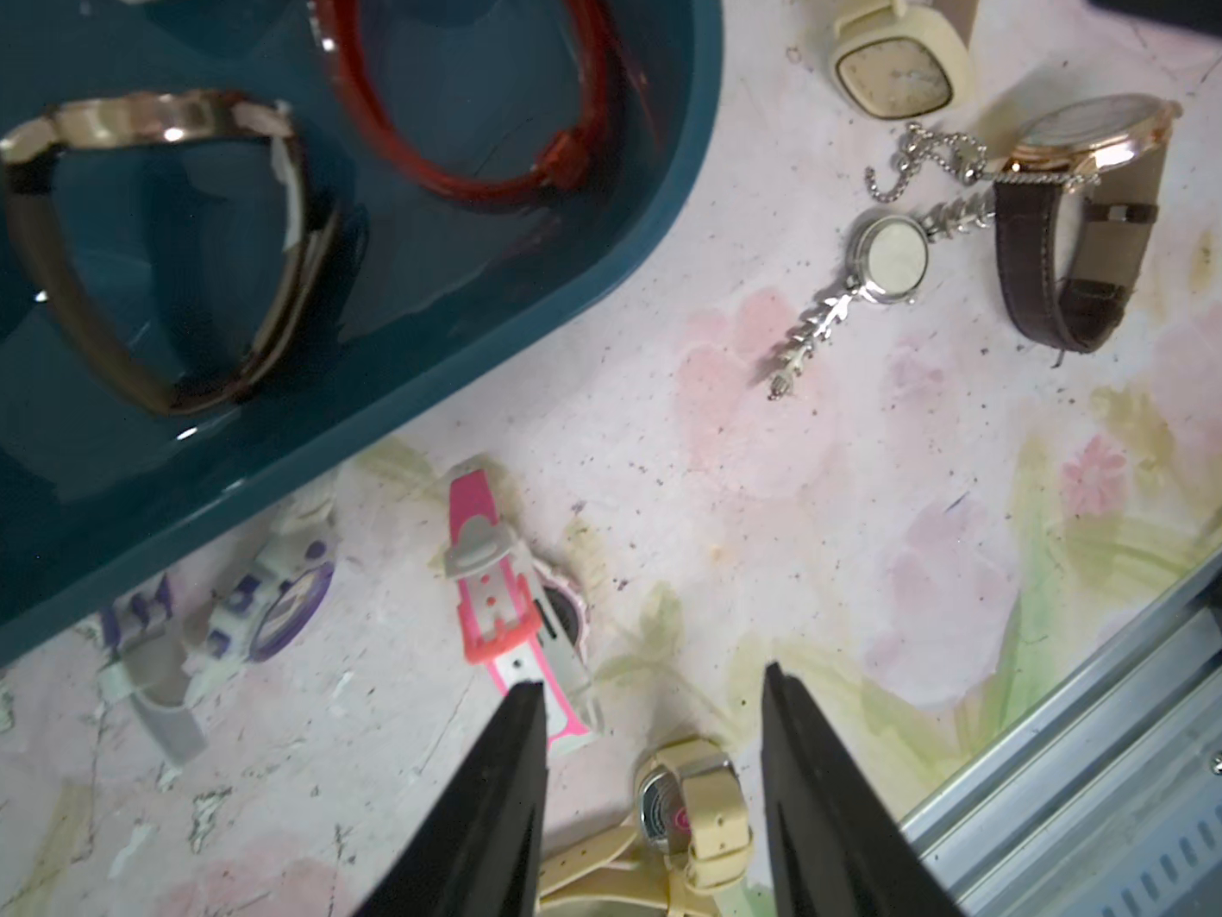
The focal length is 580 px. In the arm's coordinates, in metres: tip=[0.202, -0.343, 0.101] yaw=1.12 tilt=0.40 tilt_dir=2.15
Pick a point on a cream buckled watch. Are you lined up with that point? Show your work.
Cream buckled watch: pixel (692, 791)
Spot straight below the gripper: (595, 520)
Error right in the image ~ 0.021 m
Error up in the image ~ -0.057 m
Image right, in the arm's axes = (cos(yaw), sin(yaw)) = (cos(1.12), sin(1.12)) = (0.436, 0.900)
Image up, in the arm's axes = (-sin(yaw), cos(yaw)) = (-0.900, 0.436)
Move = error right * image right + error up * image up = 0.021 * (0.436, 0.900) + (-0.057) * (-0.900, 0.436) = (0.060, -0.006) m
Goal = tip + move = (0.202, -0.343) + (0.060, -0.006) = (0.262, -0.349) m
Length of the move = sqrt(0.060**2 + (-0.006)**2) = 0.060 m
Lined up (within 0.02 m)? 0.060 >= 0.02, so no
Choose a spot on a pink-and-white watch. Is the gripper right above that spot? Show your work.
Pink-and-white watch: pixel (512, 588)
Spot straight below the gripper: (595, 520)
Error right in the image ~ -0.024 m
Error up in the image ~ -0.004 m
Image right, in the arm's axes = (cos(yaw), sin(yaw)) = (cos(1.12), sin(1.12)) = (0.436, 0.900)
Image up, in the arm's axes = (-sin(yaw), cos(yaw)) = (-0.900, 0.436)
Move = error right * image right + error up * image up = -0.024 * (0.436, 0.900) + (-0.004) * (-0.900, 0.436) = (-0.007, -0.023) m
Goal = tip + move = (0.202, -0.343) + (-0.007, -0.023) = (0.195, -0.366) m
Length of the move = sqrt((-0.007)**2 + (-0.023)**2) = 0.024 m
Lined up (within 0.02 m)? 0.024 >= 0.02, so no
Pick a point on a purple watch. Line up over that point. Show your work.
Purple watch: pixel (271, 608)
Spot straight below the gripper: (595, 520)
Error right in the image ~ -0.080 m
Error up in the image ~ -0.005 m
Image right, in the arm's axes = (cos(yaw), sin(yaw)) = (cos(1.12), sin(1.12)) = (0.436, 0.900)
Image up, in the arm's axes = (-sin(yaw), cos(yaw)) = (-0.900, 0.436)
Move = error right * image right + error up * image up = -0.080 * (0.436, 0.900) + (-0.005) * (-0.900, 0.436) = (-0.030, -0.074) m
Goal = tip + move = (0.202, -0.343) + (-0.030, -0.074) = (0.172, -0.417) m
Length of the move = sqrt((-0.030)**2 + (-0.074)**2) = 0.080 m
Lined up before moving (within 0.02 m)? 0.080 >= 0.02, so no
